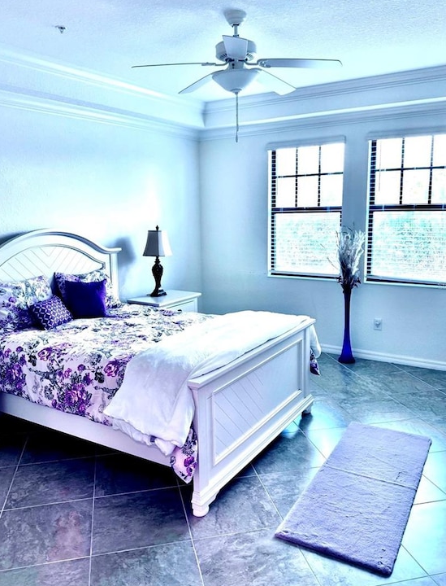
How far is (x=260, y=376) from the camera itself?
317 centimetres

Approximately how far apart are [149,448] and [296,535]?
0.93 meters

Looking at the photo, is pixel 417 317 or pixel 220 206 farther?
pixel 220 206

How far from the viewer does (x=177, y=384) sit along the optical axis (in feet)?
8.37

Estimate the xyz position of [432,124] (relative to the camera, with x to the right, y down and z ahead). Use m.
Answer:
(1.97, -1.58, 4.56)

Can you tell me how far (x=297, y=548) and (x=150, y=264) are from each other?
358 centimetres

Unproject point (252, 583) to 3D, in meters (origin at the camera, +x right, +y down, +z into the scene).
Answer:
(0.13, 1.28, 2.17)

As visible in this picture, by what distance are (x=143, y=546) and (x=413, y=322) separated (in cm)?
354

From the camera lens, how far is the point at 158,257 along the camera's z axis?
518 cm

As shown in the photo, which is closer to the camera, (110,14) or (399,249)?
(110,14)

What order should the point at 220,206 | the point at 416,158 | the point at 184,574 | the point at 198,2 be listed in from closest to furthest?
the point at 184,574
the point at 198,2
the point at 416,158
the point at 220,206

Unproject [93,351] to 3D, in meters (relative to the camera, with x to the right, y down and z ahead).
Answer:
(-0.82, 0.37, 3.06)

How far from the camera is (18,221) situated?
3970 millimetres

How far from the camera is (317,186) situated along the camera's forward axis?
17.4ft

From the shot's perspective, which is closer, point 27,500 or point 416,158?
point 27,500

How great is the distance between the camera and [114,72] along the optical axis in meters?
4.15

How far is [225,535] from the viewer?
98.0 inches

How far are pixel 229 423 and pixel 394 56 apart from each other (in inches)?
123

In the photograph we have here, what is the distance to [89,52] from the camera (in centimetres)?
362

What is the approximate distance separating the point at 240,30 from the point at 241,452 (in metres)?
2.76

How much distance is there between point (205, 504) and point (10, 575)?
0.98 metres

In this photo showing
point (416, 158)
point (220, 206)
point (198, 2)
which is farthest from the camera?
point (220, 206)

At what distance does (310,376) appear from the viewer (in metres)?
4.65
